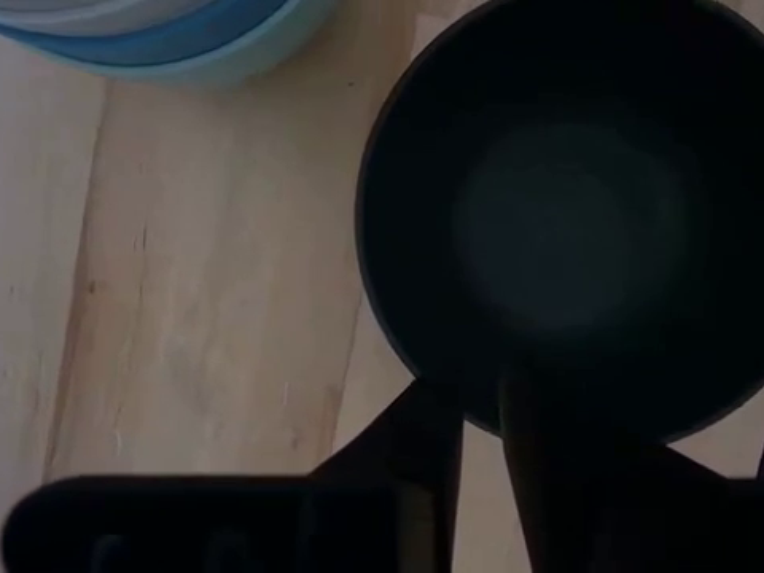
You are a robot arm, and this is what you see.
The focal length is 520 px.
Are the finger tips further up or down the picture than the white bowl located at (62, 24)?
down

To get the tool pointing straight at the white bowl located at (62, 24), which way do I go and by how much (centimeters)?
left 11.4 centimeters, up 7.7 centimeters

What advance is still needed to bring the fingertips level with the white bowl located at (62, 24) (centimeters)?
around 5.9 centimeters

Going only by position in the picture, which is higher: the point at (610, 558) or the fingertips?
the fingertips

